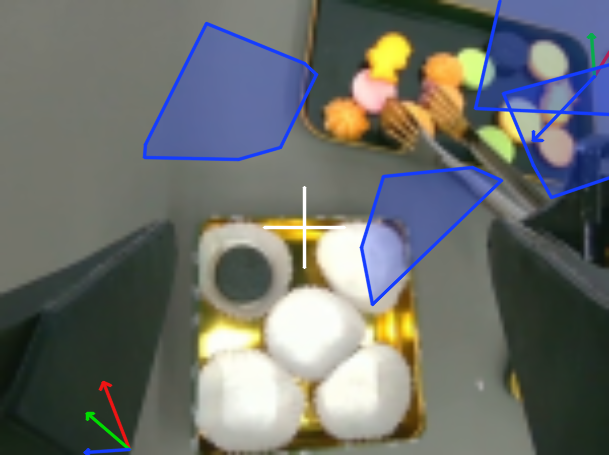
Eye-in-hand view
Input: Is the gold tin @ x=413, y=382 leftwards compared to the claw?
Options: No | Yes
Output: No
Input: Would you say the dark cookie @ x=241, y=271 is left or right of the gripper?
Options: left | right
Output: left
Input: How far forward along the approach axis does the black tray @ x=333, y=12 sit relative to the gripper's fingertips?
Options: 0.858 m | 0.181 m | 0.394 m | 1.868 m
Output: 0.394 m
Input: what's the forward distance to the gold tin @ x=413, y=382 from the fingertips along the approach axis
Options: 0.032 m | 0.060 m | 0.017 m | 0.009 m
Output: 0.060 m
